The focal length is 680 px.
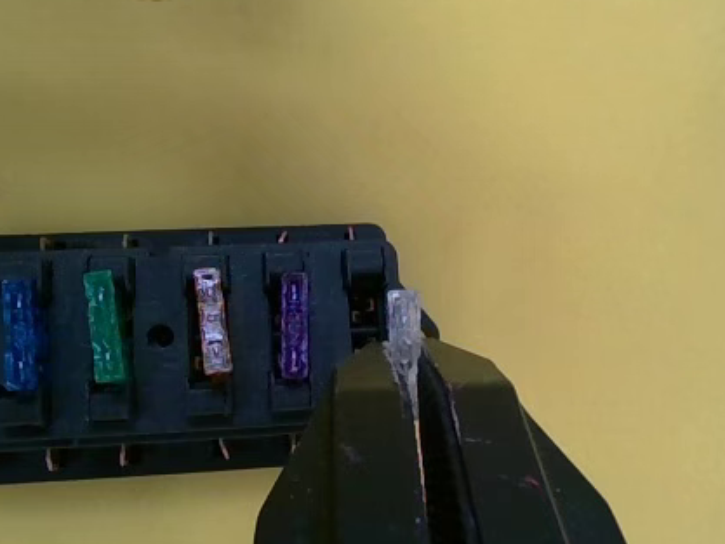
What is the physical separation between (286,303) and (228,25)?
0.08 meters

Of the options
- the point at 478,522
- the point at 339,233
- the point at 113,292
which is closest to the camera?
the point at 478,522

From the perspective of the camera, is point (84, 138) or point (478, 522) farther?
point (84, 138)

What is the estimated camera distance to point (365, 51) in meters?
0.17

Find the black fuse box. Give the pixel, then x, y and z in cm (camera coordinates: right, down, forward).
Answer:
(146, 344), at (-3.9, 1.3, 12.1)

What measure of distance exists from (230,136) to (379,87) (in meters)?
0.04

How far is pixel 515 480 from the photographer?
0.07 metres

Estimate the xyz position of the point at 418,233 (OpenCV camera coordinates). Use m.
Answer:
(0.013, -0.008, 0.159)

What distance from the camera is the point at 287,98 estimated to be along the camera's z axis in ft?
0.53

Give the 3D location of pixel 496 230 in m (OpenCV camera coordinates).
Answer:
(0.032, -0.009, 0.162)

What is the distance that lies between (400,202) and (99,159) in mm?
69

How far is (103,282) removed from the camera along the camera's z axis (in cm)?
11.8

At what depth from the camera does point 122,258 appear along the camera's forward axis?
0.404 ft

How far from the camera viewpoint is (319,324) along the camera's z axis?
12.7cm

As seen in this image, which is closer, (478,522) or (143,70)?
(478,522)

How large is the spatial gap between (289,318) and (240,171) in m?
0.05

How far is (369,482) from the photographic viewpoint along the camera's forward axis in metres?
0.06

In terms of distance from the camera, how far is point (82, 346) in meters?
0.12
